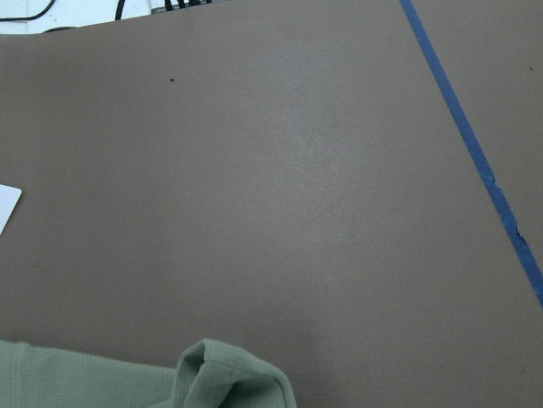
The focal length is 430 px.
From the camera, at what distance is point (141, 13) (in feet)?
1.729

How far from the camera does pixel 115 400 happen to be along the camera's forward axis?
0.824ft

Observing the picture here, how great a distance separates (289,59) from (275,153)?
0.092 meters

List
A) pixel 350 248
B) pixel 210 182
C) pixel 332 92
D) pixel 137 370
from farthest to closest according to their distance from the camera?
pixel 332 92, pixel 210 182, pixel 350 248, pixel 137 370

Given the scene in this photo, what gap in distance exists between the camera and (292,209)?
0.303m

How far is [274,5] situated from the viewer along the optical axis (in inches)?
15.21

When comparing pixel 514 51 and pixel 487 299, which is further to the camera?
pixel 514 51

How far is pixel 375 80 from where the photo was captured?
13.77 inches

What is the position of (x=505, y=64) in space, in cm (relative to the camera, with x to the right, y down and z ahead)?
(19.5, -11.6, 35.5)

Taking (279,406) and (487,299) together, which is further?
(487,299)

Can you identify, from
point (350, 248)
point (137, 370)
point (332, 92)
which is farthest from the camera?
point (332, 92)

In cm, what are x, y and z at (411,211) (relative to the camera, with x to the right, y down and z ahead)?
(9.9, 0.5, 30.1)

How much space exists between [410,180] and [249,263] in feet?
0.431

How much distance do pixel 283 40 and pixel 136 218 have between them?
197mm

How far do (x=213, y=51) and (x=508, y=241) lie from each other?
27.3 cm

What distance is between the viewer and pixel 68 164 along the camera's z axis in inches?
12.59

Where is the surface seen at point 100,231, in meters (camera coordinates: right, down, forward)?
(-0.120, 0.019, 0.297)

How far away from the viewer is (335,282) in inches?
11.05

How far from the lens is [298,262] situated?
287 mm

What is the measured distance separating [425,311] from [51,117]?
31.3cm

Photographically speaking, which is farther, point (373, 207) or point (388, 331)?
point (373, 207)

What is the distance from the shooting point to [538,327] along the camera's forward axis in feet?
0.876

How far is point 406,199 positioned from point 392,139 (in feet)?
0.167
